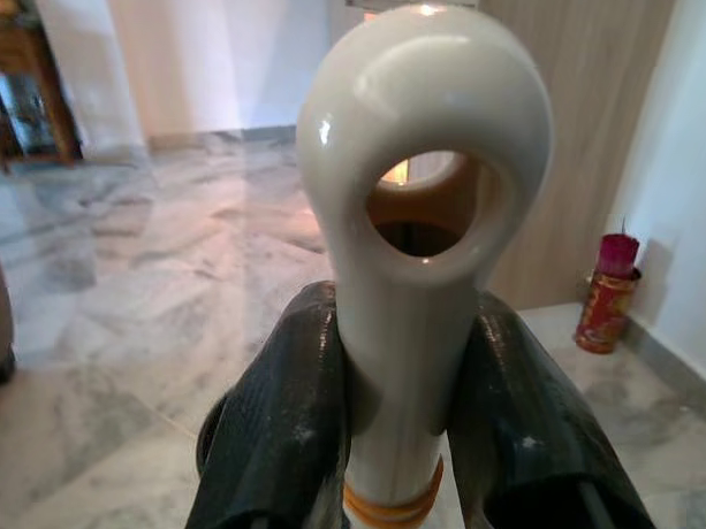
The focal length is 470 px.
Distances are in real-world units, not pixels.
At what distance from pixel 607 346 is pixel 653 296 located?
0.545ft

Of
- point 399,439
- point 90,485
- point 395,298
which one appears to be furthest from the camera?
point 90,485

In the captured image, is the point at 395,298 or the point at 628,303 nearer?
the point at 395,298

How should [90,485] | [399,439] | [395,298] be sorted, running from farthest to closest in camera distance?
[90,485] → [399,439] → [395,298]

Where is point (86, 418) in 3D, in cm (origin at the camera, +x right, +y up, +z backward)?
(-60.2, -34.8, -106.7)

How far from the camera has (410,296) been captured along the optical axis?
61mm

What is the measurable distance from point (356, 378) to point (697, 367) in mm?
1236

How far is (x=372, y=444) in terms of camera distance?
84mm

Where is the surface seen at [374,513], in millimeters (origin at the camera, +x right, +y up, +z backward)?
(5, -53, -99)

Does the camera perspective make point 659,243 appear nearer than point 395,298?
No

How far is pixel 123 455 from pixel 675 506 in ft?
3.61

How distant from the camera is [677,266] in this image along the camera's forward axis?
3.440 ft

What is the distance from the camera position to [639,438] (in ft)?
3.23

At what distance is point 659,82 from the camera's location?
3.420 ft

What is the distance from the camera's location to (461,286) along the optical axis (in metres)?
0.06

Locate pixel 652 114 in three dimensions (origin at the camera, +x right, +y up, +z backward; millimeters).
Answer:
(689, 346, -1072)

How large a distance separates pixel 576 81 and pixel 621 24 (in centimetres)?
12.8

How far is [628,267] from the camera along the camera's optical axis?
106.9 cm

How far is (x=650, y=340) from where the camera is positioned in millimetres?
1139

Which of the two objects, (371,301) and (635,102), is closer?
(371,301)

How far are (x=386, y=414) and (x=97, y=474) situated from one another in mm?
1098

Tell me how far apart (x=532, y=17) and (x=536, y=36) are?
0.04 metres

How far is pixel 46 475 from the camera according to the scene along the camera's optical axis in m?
0.95
